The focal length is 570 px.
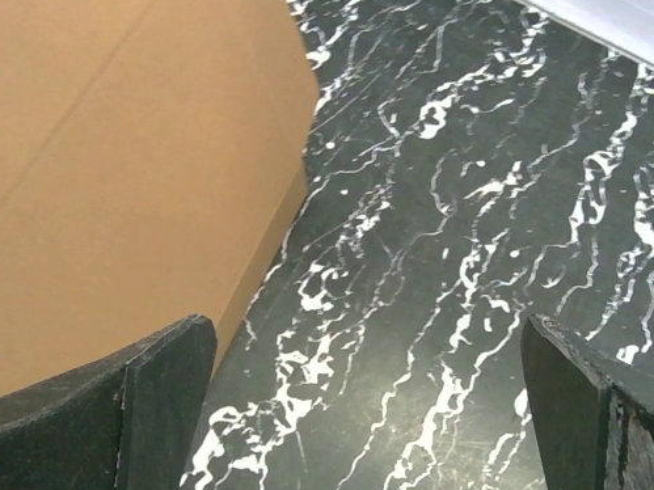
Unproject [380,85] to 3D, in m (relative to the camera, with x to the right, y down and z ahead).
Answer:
(0.052, -0.150, 0.539)

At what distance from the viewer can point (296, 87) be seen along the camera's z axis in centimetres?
41.4

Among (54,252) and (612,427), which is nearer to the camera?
(612,427)

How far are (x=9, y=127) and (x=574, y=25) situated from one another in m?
0.534

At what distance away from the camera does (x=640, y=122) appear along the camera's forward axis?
513mm

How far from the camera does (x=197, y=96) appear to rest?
317 mm

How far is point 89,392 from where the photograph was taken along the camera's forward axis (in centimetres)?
9.4

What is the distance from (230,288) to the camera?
41.6cm

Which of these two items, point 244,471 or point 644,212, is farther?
point 644,212

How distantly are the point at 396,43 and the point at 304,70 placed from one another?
0.177m

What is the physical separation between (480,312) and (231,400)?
20.5 centimetres

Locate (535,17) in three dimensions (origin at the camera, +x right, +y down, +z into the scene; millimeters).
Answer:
(214, -234, 566)

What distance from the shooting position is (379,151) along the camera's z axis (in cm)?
51.2

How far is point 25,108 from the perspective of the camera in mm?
231

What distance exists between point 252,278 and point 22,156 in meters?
0.227

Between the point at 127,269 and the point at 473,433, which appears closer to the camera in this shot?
the point at 127,269

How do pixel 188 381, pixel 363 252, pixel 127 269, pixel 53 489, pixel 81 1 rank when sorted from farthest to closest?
pixel 363 252, pixel 127 269, pixel 81 1, pixel 188 381, pixel 53 489

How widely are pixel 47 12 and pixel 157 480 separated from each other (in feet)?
0.617

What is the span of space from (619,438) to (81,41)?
24.3 centimetres

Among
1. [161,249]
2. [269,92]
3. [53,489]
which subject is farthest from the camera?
[269,92]

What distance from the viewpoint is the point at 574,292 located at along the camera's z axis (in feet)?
1.480

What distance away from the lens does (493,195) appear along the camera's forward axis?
489 mm

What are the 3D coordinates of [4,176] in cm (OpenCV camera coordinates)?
(-12.1, -2.6, 23.0)
